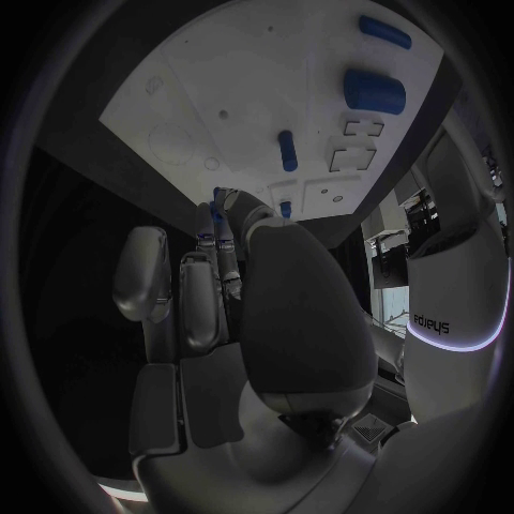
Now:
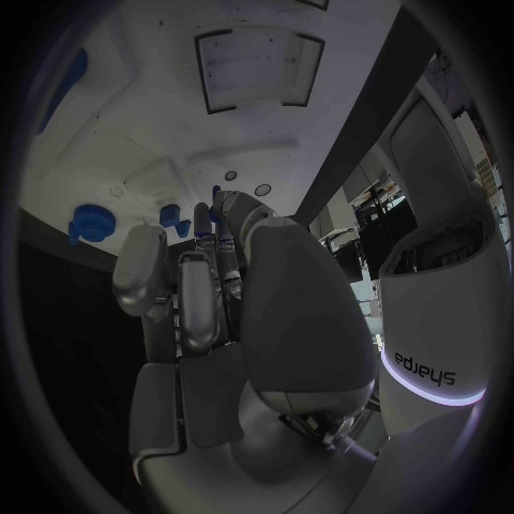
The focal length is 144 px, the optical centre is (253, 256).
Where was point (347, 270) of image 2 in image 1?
[394, 272]
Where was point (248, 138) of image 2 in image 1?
[337, 175]
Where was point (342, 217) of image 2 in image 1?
[393, 219]
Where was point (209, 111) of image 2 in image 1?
[328, 170]
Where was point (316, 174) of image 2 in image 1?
[368, 190]
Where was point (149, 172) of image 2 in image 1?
[285, 184]
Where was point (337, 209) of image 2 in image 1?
[389, 210]
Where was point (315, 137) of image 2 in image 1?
[368, 173]
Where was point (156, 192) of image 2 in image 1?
[283, 193]
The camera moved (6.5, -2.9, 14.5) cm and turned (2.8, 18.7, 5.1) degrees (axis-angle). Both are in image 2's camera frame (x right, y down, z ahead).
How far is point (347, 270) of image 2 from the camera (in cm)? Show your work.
Same point in image 1: (394, 272)
Lens distortion: too large to triangulate
Depth by eye ≈ 151.6 cm
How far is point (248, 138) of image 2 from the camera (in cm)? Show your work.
Same point in image 1: (337, 175)
Lens distortion: too large to triangulate
Depth by eye ≈ 11.3 cm
